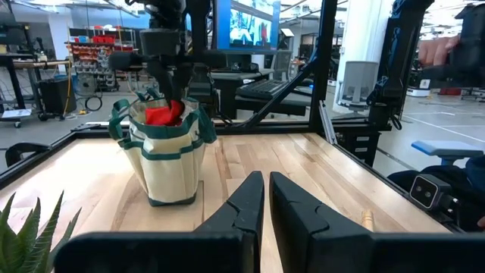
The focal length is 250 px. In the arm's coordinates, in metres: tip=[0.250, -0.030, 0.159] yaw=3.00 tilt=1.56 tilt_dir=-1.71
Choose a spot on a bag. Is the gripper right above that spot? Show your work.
Bag: at (164, 149)
Going straight down, the gripper lands: below the image
Gap right in the image ≈ -0.109 m
Gap up in the image ≈ 0.181 m
Image right, in the arm's axes = (cos(yaw), sin(yaw)) = (cos(3.00), sin(3.00)) = (-0.990, 0.141)
Image up, in the arm's axes = (-sin(yaw), cos(yaw)) = (-0.141, -0.990)
Move = gap right × image right + gap up × image up = -0.109 × (-0.990, 0.141) + 0.181 × (-0.141, -0.990) = (0.082, -0.195) m
New position = tip + move = (0.250, -0.030) + (0.082, -0.195) = (0.332, -0.225) m
Length of the move = √(0.082² + (-0.195)²) = 0.212 m
Lined up (within 0.02 m)? 0.212 ≥ 0.02, so no
